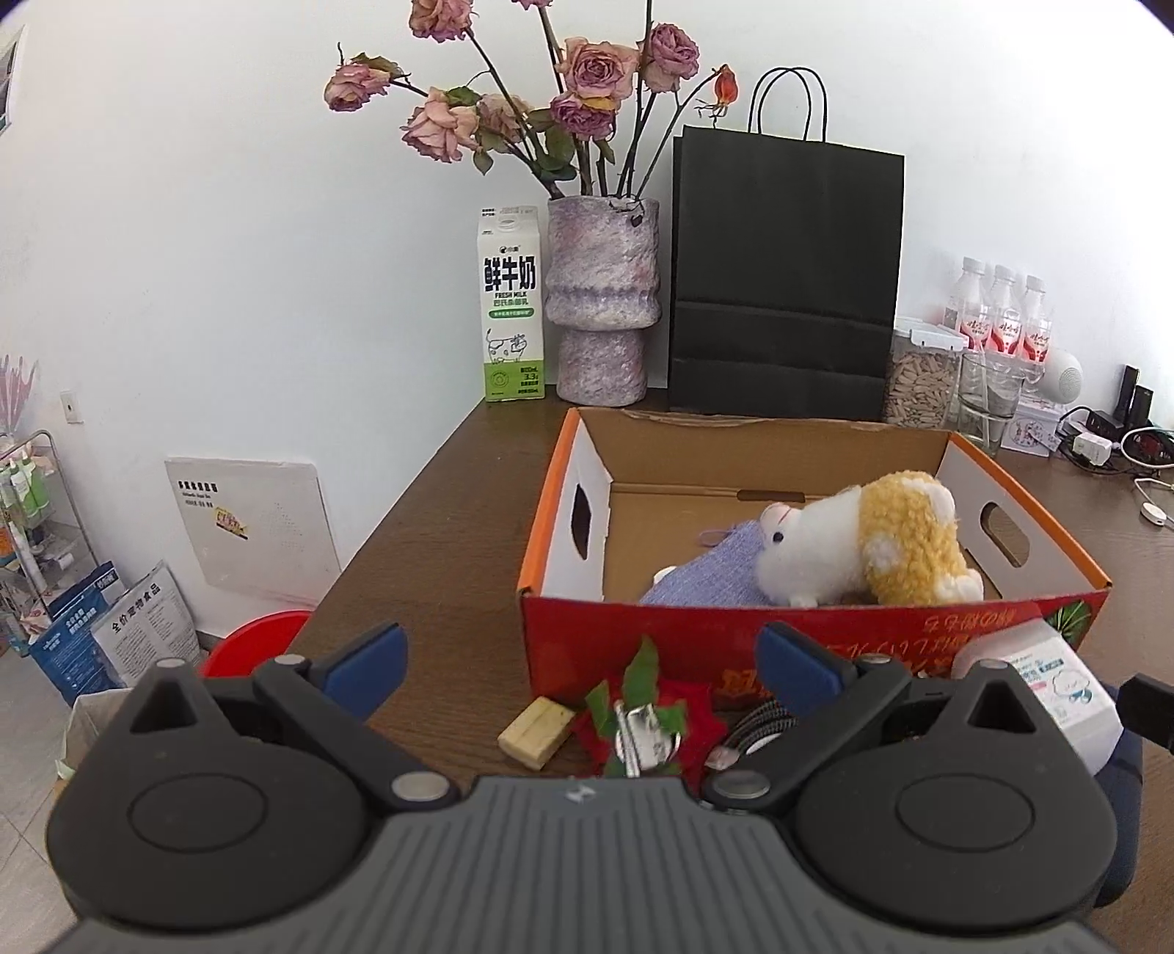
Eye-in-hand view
Q1. If the black paper bag at [789, 230] were pushed sideways toward the image's middle, would it go left or right?
A1. left

Q2. Does the plush toy come before or after the image centre in a left-to-right scan?
A2. after

Q3. If the black paper bag at [789, 230] were pushed to the left in the image, would it end up nearer the photo's centre?
A3. yes

